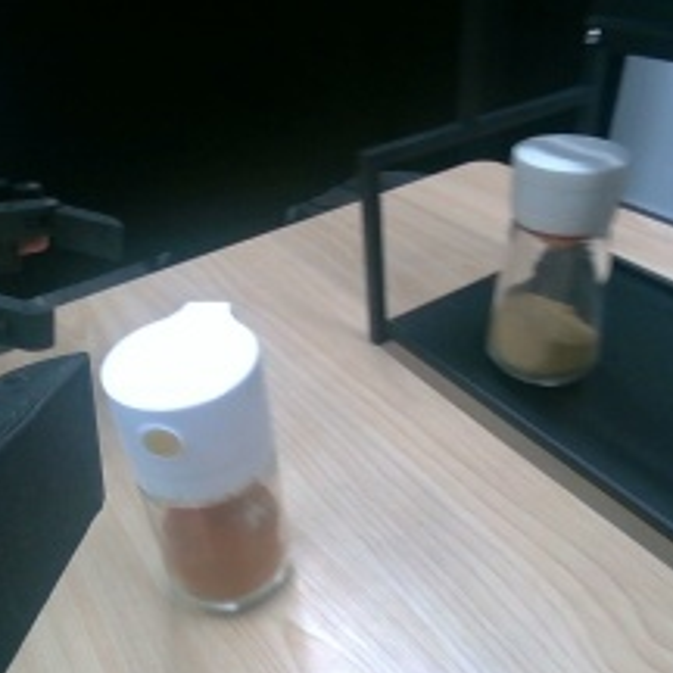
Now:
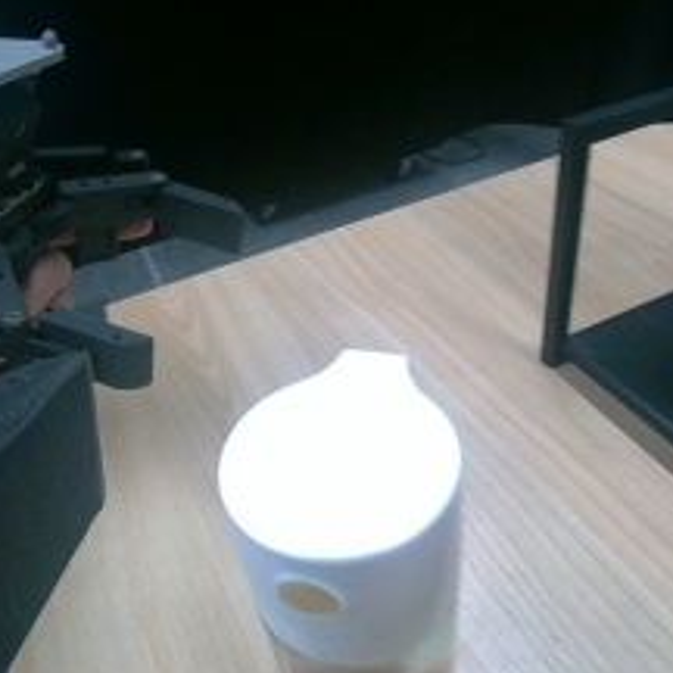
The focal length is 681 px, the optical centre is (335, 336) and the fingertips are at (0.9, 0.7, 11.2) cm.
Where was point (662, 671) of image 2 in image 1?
[442, 533]
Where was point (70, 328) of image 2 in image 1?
out of view
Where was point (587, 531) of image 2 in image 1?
[396, 452]
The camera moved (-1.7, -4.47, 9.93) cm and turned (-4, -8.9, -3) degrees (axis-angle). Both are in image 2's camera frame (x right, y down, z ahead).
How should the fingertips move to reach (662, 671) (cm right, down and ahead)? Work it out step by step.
In image 1: (442, 533)
Lens distortion: small
With the camera's turn undone = (442, 533) rotated by (4, 8.9, 3) degrees = (541, 497)
Parallax in y = 497 - 671 = -174 px
Pixels from centre = 497 - 336 = 161 px
Depth = (focal length * move down - pixels from centre * move ahead) / parallax = (681 * (-4.47) - 161 * 9.93) / (-174) = (-3044.07 - 1598.73) / (-174) = -4642.8 / (-174) = 26.7 cm
Right of the camera ~ 12.9 cm
Down from the camera ~ 13.3 cm
From the fingertips = (right, down, depth) - fingertips = (12.9, 13.3, 26.7) - (0.9, 0.7, 11.2) = (12.0, 12.6, 15.5) cm
Between the fingers? no
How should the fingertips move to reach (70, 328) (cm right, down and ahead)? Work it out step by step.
In image 1: out of view, so can't triangulate
Estimated depth ~ 31.9 cm
Right of the camera = (x - centre x) * depth / focal length = (70 - 335) * 31.9 / 681 = -12.4 cm
Down from the camera = (y - centre y) * depth / focal length = (328 - 336) * 31.9 / 681 = -0.4 cm
From the fingertips = (right, down, depth) - fingertips = (-12.4, -0.4, 31.9) - (0.9, 0.7, 11.2) = (-13.3, -1.1, 20.7) cm
Between the fingers? no
